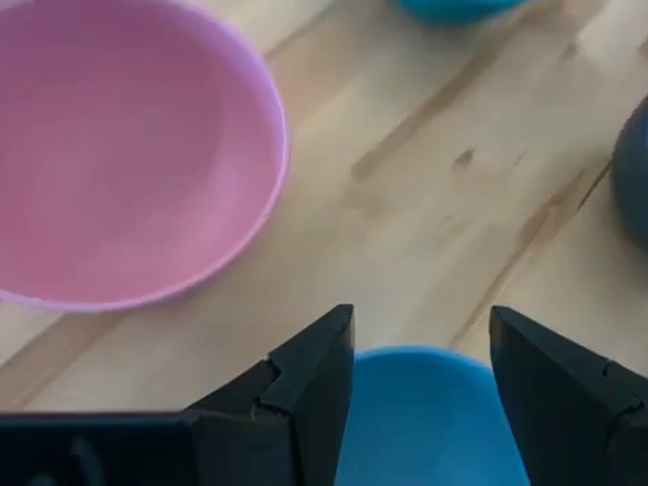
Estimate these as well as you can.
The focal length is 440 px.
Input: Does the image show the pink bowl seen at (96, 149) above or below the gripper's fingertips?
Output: above
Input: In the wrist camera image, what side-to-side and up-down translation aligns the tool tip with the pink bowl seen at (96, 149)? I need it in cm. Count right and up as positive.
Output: (-16.9, 2.5)
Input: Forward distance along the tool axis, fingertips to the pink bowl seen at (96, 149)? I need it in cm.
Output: 14.6
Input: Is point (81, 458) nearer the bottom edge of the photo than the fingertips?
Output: yes
